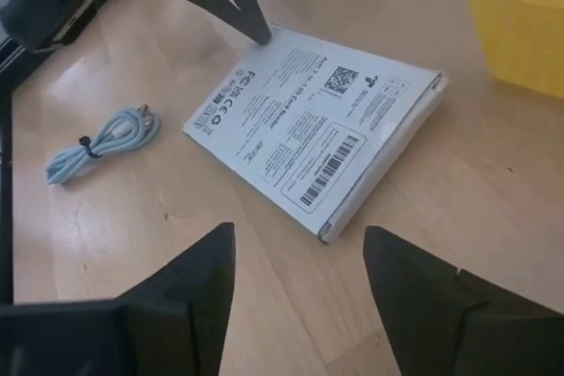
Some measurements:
What is the current distance between the fingertips and the yellow bin seen at <546, 37>, in centimetres?
Answer: I estimate 9.6 cm.
